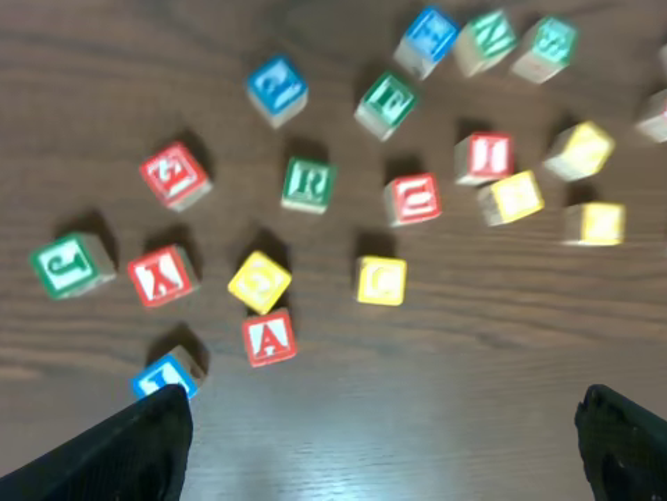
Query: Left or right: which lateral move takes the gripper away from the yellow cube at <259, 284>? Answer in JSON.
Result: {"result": "right"}
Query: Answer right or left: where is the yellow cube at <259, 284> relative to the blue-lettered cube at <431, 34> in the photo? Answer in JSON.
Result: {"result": "left"}
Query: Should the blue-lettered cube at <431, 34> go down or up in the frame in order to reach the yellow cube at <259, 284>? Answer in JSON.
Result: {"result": "down"}
